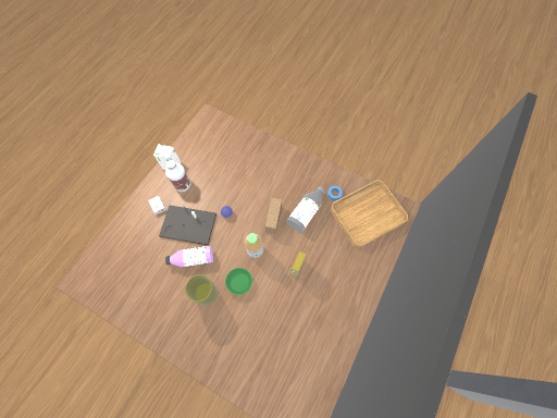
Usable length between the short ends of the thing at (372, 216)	216 mm
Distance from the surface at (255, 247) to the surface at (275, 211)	159 mm
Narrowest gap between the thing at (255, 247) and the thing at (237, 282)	48 mm
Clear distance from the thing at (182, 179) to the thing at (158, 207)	63 mm
